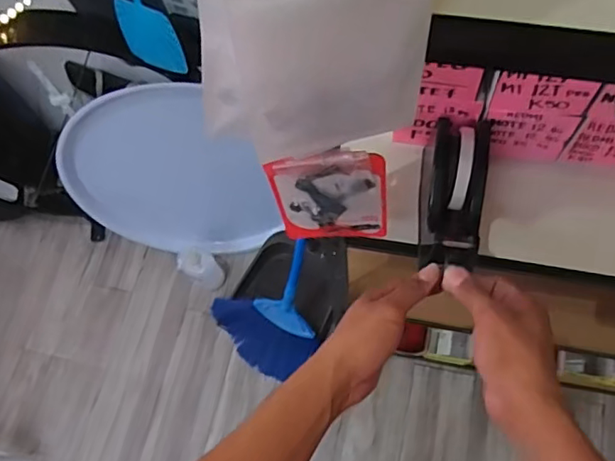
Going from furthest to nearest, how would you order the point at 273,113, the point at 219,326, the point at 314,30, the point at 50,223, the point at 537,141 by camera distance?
the point at 50,223 > the point at 219,326 > the point at 537,141 > the point at 273,113 > the point at 314,30

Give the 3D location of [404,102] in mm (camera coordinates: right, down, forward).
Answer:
(60, -79, 344)

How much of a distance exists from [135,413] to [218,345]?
257mm

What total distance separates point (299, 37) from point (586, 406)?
4.397 feet

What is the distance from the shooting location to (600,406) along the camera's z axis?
130.0 centimetres

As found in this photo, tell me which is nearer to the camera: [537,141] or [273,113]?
[273,113]

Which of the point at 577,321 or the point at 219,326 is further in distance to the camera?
the point at 219,326

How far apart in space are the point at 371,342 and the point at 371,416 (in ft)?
3.148

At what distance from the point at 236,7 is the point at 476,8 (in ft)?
0.425

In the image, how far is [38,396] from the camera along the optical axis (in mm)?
1423

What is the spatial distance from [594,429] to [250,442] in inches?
47.21

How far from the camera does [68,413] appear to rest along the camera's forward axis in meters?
1.401

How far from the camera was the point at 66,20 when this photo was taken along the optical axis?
999 mm

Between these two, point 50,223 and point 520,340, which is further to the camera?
point 50,223

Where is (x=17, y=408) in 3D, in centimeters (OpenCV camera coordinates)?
(-72.5, 44.5, 141.3)

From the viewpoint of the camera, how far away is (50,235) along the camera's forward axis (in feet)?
5.236

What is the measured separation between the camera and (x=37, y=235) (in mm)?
1595

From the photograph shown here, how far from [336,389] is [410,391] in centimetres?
96.1

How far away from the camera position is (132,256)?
1532mm

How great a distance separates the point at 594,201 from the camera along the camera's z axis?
622 millimetres

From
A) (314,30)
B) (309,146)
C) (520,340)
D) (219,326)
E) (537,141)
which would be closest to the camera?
(314,30)

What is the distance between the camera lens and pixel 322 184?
0.489 meters

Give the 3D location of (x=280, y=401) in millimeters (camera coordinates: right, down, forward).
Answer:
(-20, 132, 428)
